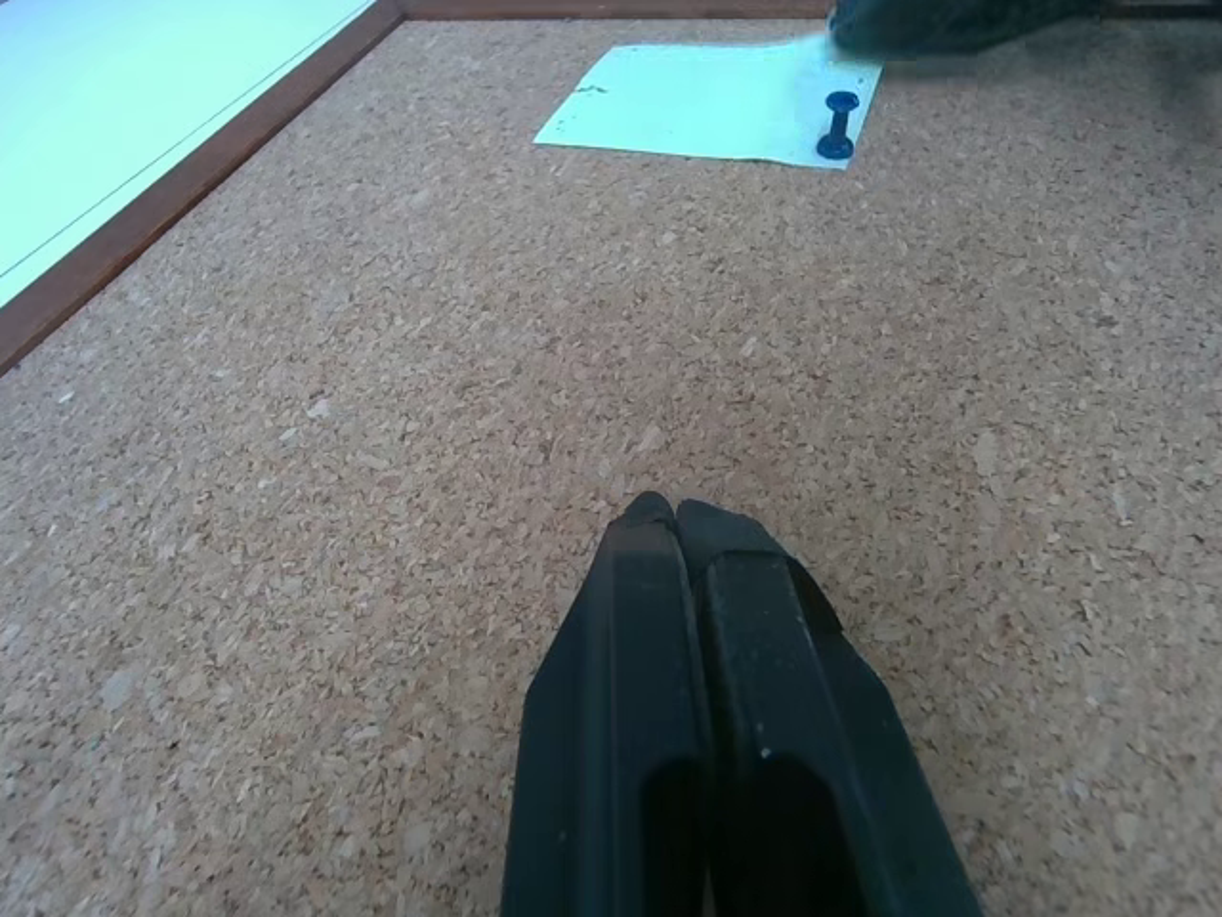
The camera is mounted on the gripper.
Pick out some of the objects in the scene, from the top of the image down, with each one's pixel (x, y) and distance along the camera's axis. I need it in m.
1. light green paper note: [766, 102], 0.179 m
2. blue push pin: [837, 144], 0.162 m

